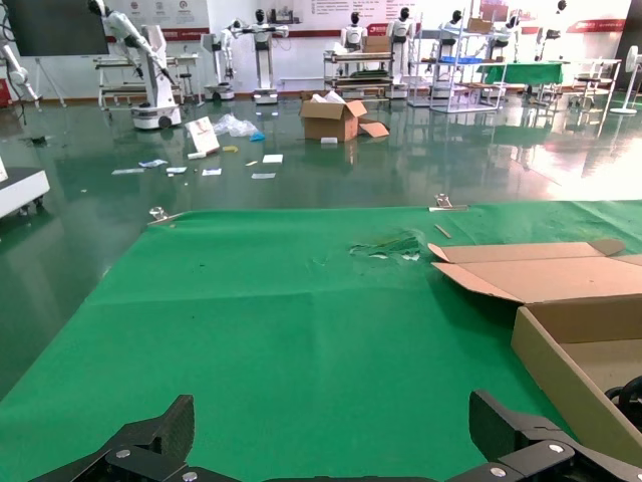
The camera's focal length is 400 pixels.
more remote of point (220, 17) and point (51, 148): point (220, 17)
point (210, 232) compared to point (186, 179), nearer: point (210, 232)
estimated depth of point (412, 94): 5.4 metres
